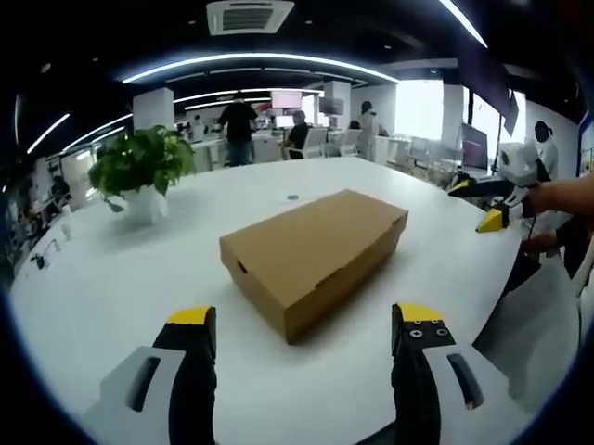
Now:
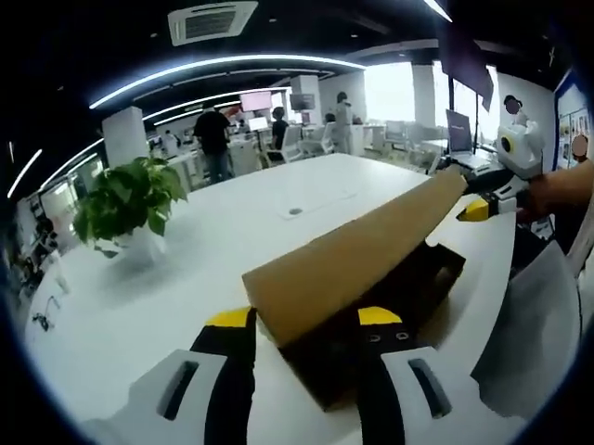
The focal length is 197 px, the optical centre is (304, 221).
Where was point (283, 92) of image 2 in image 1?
[315, 95]
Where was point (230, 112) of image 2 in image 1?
[262, 108]
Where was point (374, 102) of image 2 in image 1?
[403, 117]
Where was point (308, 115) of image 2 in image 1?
[336, 120]
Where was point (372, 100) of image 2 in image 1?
[401, 114]
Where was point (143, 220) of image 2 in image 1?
[151, 180]
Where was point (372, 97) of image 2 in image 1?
[401, 112]
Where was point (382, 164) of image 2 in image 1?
[394, 171]
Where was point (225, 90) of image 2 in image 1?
[259, 85]
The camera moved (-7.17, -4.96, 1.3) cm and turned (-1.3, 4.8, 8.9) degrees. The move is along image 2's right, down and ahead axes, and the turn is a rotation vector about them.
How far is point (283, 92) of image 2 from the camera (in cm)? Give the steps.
Same point in image 1: (315, 95)
Lens distortion: too large to triangulate
Depth ≈ 580.0 cm
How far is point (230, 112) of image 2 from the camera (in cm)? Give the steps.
Same point in image 1: (262, 108)
Lens distortion: too large to triangulate
Depth ≈ 525.4 cm
